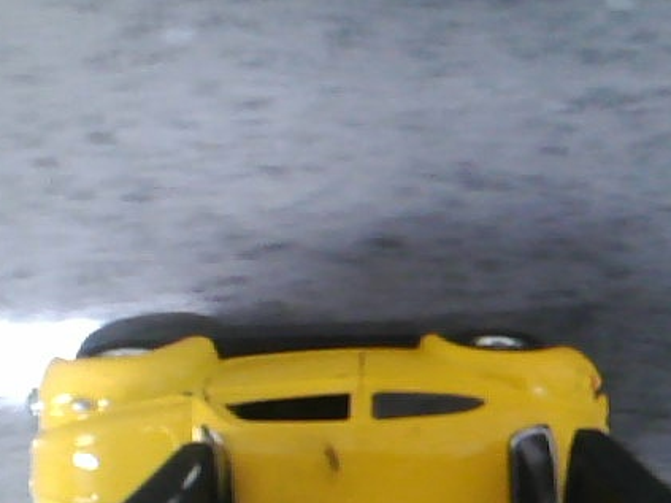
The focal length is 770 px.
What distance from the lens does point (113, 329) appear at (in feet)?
0.492

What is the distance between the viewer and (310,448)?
110mm

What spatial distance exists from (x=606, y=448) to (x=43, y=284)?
10.4cm

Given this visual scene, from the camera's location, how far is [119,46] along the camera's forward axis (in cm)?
14.5

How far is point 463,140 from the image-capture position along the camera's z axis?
0.144 metres

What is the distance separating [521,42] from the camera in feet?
0.465

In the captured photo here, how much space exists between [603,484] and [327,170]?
0.075 meters

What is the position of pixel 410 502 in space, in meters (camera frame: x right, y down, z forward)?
(0.011, 0.036, 0.109)

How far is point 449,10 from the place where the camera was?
142 mm

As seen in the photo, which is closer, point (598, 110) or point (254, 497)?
point (254, 497)

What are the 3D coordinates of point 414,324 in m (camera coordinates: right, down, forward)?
(0.015, 0.014, 0.148)

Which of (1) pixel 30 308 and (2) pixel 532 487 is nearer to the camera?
(2) pixel 532 487

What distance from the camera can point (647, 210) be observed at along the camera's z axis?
0.144 m

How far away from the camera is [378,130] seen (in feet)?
0.474

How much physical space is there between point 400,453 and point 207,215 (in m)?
0.061

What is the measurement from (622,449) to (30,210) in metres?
0.110

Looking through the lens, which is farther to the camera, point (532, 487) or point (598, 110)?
point (598, 110)

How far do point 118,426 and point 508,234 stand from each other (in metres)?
0.076

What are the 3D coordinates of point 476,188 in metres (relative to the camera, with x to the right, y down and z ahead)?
(0.026, -0.012, 0.145)

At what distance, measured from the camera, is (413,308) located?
14.7 cm

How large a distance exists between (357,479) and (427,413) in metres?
0.015
